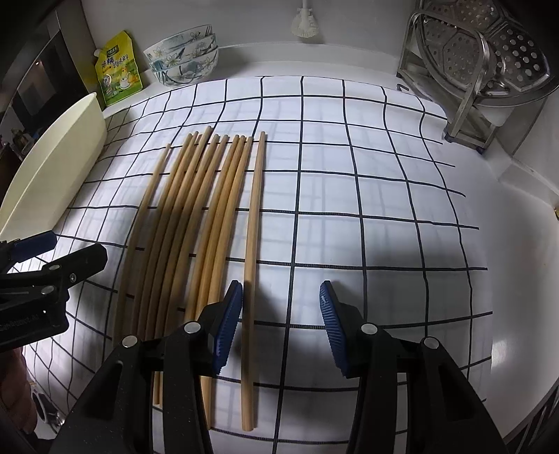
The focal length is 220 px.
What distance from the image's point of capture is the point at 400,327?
113 millimetres

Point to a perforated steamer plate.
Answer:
(494, 63)

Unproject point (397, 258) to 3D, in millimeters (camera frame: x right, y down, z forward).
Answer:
(80, 14, 133)

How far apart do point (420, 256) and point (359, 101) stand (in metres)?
0.176

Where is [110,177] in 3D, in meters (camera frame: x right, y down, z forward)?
(-0.204, -0.073, 0.189)

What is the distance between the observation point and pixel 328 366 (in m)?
0.108

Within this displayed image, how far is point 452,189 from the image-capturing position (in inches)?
6.16

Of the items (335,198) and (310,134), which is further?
(310,134)

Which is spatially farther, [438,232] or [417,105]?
[417,105]

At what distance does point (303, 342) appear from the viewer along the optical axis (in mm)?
116

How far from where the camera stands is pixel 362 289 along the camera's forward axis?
0.127 meters

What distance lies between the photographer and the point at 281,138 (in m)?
0.191

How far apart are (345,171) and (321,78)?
130 mm

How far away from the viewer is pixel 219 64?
12.14 inches

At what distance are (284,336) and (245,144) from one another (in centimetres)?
16.8

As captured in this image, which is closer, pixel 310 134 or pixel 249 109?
pixel 310 134

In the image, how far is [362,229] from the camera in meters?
0.144

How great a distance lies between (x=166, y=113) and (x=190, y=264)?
230mm
